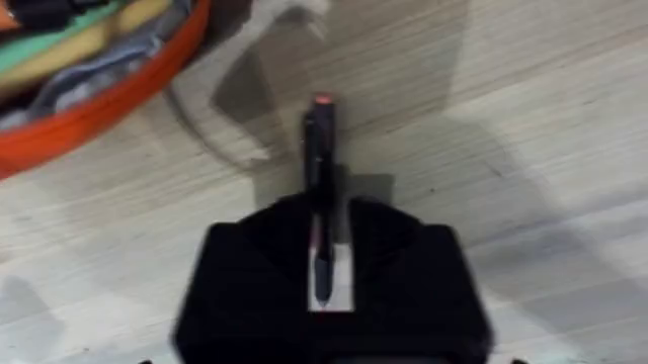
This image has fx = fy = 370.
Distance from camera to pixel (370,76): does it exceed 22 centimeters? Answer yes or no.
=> no
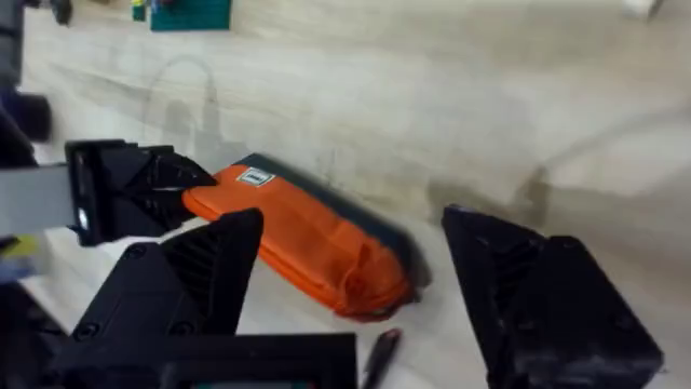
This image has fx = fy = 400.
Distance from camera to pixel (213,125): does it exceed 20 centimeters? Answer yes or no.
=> yes
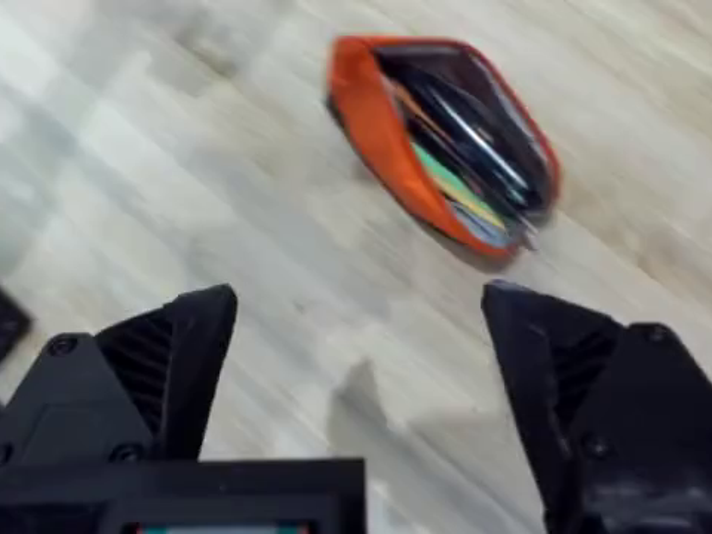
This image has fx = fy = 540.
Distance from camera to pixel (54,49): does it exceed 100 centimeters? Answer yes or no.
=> no
